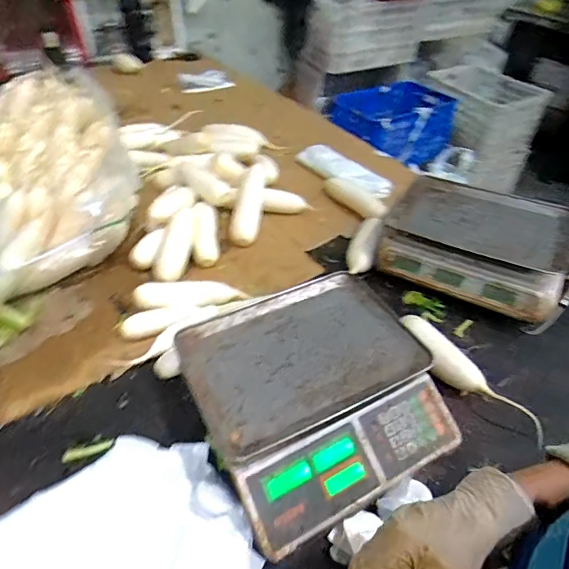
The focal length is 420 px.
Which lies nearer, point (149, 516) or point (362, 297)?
point (149, 516)

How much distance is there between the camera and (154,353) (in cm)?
73.4

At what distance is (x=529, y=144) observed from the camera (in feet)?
6.211

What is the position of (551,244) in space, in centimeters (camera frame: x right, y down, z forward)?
(47.4, -7.2, 75.3)

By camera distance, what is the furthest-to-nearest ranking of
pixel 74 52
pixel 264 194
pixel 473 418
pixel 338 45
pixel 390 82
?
pixel 390 82 → pixel 338 45 → pixel 74 52 → pixel 264 194 → pixel 473 418

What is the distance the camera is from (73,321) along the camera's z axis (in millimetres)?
807

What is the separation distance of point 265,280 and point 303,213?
218 millimetres

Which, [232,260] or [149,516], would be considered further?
[232,260]

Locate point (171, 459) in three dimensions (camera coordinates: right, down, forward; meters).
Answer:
(-0.160, 0.246, 0.598)

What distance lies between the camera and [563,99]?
69.48 inches

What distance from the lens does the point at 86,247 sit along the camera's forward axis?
797 mm

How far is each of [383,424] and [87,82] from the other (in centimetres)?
110.6

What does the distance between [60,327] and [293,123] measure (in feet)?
3.597

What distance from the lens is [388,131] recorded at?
76.18 inches

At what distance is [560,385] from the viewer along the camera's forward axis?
674 millimetres

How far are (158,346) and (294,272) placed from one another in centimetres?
32.0

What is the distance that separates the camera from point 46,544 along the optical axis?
52.2cm

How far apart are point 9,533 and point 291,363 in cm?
41.1

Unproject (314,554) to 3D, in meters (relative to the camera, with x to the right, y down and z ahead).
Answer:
(0.036, 0.324, 0.511)

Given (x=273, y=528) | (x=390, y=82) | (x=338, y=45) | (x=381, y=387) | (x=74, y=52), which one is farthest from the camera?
(x=390, y=82)

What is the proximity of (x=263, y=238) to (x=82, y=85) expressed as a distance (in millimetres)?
653

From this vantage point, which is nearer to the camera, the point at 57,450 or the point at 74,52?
the point at 57,450

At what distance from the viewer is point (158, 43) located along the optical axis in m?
1.746
